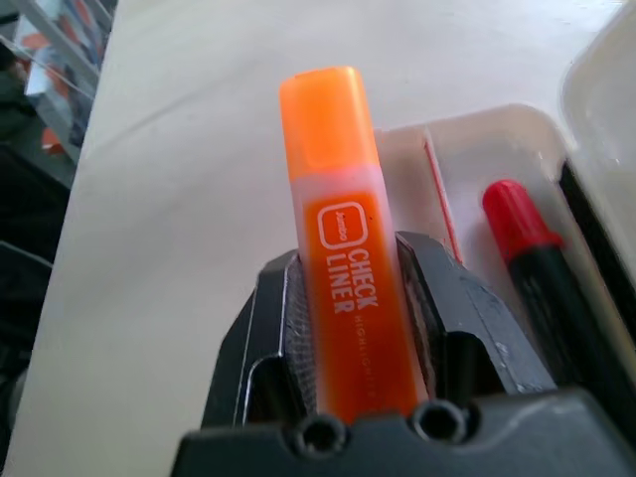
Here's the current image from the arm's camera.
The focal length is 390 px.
At what distance from the camera does the red marker @ (532, 263) appear? Answer in a sentence. The red marker @ (532, 263) sits about 124 mm away.
What distance separates the surface at (590, 198) from the camera? Tell me briefly. Looks like 138 mm.
What is the depth value of the surface at (618, 395)? Answer in a sentence. It's about 103 mm away.
What's the range from the camera to the surface at (327, 205)? Tell me briefly. 95 mm or so.
How far away does the surface at (304, 30) sit from the point where this was shot? Answer in a sentence. Its depth is about 251 mm.
